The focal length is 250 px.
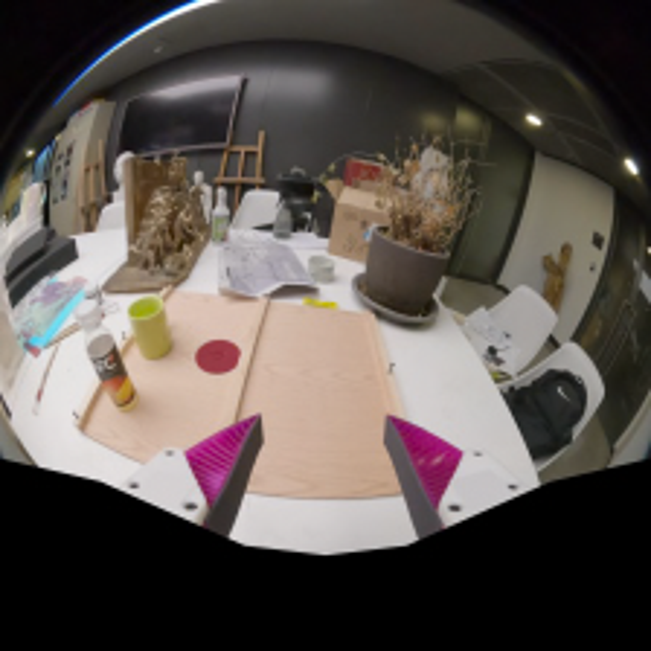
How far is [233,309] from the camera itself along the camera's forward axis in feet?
1.92

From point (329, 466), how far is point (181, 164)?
3.106 ft

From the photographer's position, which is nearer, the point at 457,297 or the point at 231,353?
the point at 231,353

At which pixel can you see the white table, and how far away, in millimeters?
(437, 350), 598 millimeters

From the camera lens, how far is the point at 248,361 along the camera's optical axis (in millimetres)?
439

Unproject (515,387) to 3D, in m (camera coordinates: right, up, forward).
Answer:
(0.846, -0.286, 0.872)

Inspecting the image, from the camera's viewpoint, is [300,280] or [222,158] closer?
[300,280]

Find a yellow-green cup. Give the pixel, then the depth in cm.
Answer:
[149,326], 36.6 cm

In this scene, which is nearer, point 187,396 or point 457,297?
point 187,396

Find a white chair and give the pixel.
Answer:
[591, 367]

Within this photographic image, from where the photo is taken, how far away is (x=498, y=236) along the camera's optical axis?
2.88 metres

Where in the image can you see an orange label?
(111, 370)

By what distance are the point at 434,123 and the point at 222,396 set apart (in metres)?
3.04

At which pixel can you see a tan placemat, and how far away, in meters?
(286, 387), 0.428 meters

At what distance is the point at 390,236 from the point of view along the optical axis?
0.66m

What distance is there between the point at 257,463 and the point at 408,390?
0.31 meters

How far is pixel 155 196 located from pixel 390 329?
85.4cm

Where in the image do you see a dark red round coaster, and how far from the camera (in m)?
(219, 356), 0.453 m

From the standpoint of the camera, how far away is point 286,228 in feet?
3.32

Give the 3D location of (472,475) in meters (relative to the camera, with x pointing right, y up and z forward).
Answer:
(0.059, -0.061, 0.076)

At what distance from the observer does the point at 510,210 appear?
2636 millimetres

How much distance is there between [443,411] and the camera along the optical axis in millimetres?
435

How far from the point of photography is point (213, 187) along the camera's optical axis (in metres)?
2.09
